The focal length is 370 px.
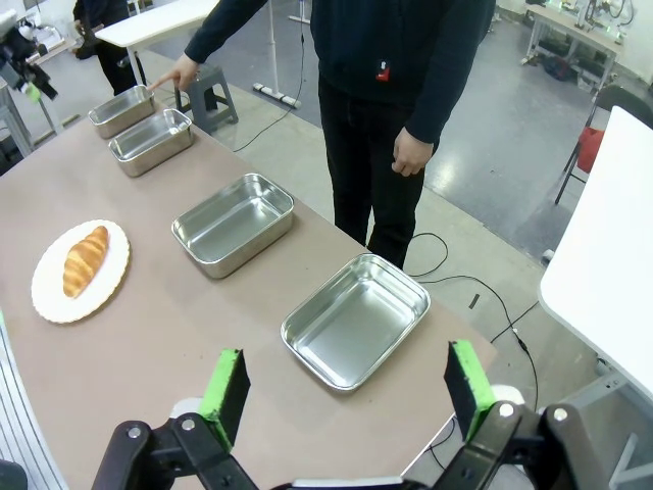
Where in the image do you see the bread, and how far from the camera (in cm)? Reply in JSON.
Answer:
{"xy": [85, 260], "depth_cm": 53.9}

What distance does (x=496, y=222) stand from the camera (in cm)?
179.4

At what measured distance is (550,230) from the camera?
1763mm

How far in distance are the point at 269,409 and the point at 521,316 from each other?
1.370 metres

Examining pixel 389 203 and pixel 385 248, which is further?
pixel 385 248

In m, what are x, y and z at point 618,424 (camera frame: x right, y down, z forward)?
(1.243, 0.732, 1.090)

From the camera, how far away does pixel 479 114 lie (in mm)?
2441

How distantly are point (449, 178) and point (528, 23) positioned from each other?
12.127 feet

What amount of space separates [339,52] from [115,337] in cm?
67.9

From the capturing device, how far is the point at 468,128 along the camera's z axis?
2.327 metres

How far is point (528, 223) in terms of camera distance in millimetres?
1791

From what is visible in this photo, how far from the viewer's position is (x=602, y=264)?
0.589 m

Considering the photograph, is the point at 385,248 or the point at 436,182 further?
the point at 436,182

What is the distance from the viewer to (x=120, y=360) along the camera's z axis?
0.476 m

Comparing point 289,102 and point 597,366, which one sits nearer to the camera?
point 597,366

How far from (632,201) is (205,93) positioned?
7.843ft

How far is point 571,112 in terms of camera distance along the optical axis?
256.6 cm

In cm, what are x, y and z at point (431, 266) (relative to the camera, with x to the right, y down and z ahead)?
(47.1, 6.6, 162.9)
